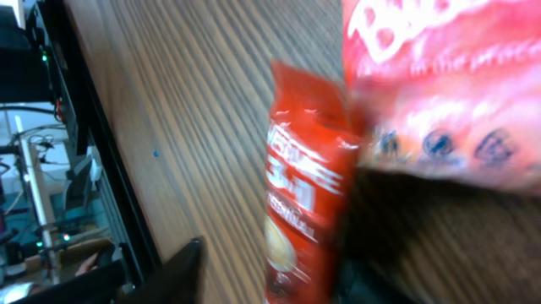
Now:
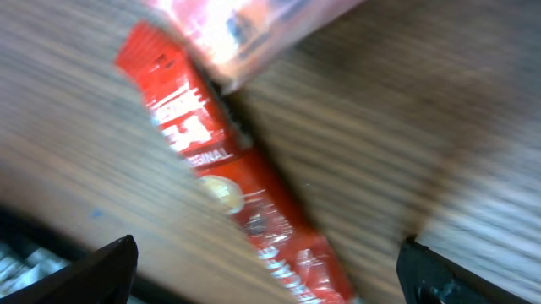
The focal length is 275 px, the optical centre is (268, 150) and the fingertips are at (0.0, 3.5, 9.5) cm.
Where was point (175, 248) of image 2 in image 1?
[190, 220]
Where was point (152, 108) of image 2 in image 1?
[274, 127]
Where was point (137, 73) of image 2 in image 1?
[286, 92]
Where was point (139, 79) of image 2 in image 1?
[284, 99]
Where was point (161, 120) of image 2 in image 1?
[274, 145]
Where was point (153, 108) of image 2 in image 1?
[275, 128]
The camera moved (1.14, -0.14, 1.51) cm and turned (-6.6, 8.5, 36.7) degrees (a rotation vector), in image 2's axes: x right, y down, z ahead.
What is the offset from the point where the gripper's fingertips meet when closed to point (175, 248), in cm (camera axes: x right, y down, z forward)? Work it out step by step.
Same point in image 1: (190, 220)
Lens distortion: small
With the camera's turn undone = (190, 220) rotated by (6.6, -8.5, -36.7) degrees = (199, 237)
Disparity in x = 199 - 175 = 24 px
Pixels from centre = 199 - 268 = -69 px
Depth = (focal length * move right - pixels from centre * move ahead) / disparity = (275 * 1.14 - (-69) * 1.51) / 24 = (313.5 - (-104.19)) / 24 = 417.69 / 24 = 17.4 cm
Right of the camera = (x - centre x) * depth / focal length = (175 - 268) * 17.4 / 275 = -5.9 cm
Down from the camera = (y - centre y) * depth / focal length = (248 - 150) * 17.4 / 275 = 6.2 cm
Offset = (right, down, depth) - fingertips = (-5.9, 6.2, 17.4) - (0.0, 3.5, 9.5) = (-5.9, 2.7, 7.9) cm
If I closed now, would that point be between the fingertips? no
